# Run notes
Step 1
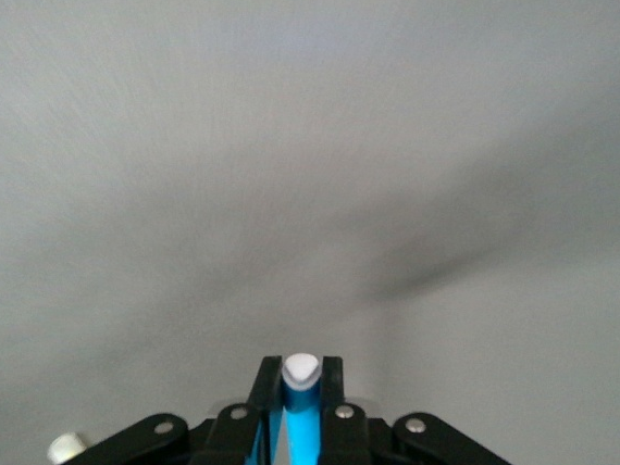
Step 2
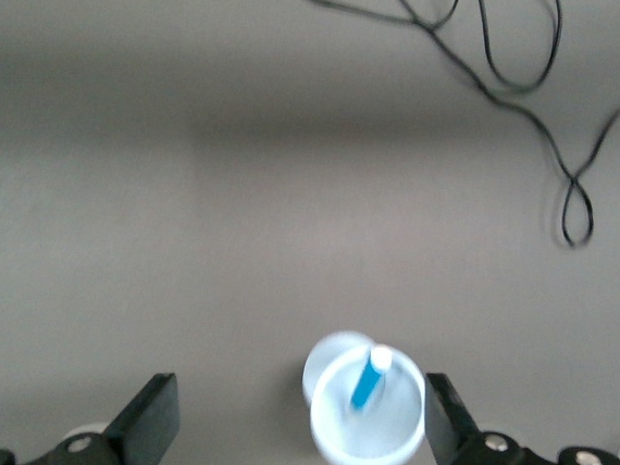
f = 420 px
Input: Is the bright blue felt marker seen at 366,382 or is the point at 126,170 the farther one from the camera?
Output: The point at 126,170, it's more distant.
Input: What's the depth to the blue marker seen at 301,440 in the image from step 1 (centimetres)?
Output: 14.8 centimetres or so.
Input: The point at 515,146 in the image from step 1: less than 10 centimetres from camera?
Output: No
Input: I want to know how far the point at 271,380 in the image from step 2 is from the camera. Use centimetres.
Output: Maybe 39.3 centimetres.
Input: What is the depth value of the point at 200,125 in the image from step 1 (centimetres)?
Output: Roughly 18.1 centimetres.
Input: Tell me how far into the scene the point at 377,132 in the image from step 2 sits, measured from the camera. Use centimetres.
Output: The depth is 43.1 centimetres.
